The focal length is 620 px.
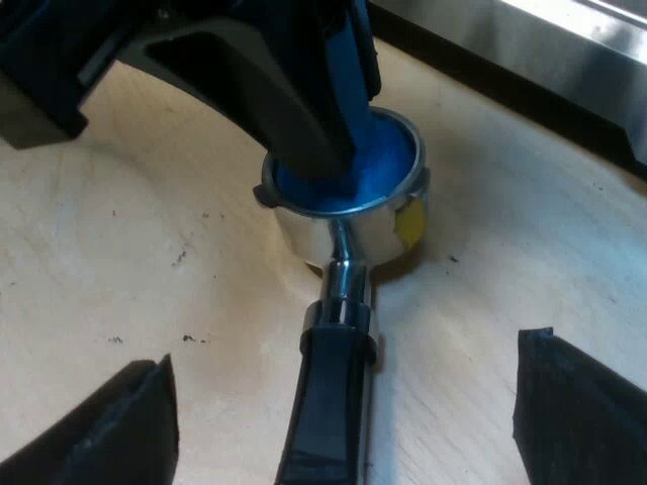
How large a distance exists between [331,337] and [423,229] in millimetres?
60

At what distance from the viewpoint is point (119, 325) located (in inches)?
9.32

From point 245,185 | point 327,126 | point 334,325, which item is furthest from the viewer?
point 245,185

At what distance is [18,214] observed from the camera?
0.273 metres

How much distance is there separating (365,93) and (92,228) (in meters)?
0.136

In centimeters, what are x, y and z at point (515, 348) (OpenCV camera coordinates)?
(6.5, 3.3, 21.9)

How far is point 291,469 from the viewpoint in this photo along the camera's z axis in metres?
0.172

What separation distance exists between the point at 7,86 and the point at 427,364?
156 millimetres

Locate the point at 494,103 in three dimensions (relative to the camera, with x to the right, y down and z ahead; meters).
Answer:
(0.076, -0.070, 0.291)

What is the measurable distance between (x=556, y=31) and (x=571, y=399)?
192 mm

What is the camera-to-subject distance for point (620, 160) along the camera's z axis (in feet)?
0.868

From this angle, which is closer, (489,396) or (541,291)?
(489,396)

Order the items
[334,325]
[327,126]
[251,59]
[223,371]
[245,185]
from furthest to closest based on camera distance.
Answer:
1. [245,185]
2. [223,371]
3. [334,325]
4. [327,126]
5. [251,59]

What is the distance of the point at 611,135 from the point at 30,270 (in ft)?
0.821

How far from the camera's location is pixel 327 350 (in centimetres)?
19.6

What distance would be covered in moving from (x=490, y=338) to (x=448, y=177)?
0.257ft

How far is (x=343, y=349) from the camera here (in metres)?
0.196

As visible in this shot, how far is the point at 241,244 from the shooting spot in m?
0.255

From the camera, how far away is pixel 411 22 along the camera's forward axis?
291mm

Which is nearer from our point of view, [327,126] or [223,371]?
[327,126]

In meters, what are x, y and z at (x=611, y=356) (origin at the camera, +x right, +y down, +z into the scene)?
(0.096, 0.036, 0.215)

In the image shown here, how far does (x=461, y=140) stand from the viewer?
0.915ft

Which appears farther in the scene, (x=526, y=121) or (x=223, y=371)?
(x=526, y=121)
